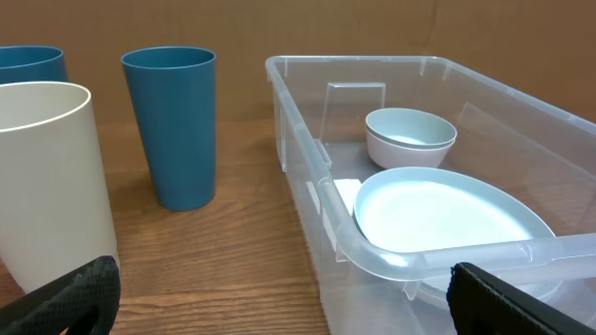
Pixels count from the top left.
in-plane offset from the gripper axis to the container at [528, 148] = 0.26 meters right, 0.08 meters down
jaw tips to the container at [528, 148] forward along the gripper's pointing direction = 0.25 meters
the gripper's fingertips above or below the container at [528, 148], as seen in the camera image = below
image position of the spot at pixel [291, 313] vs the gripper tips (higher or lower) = lower
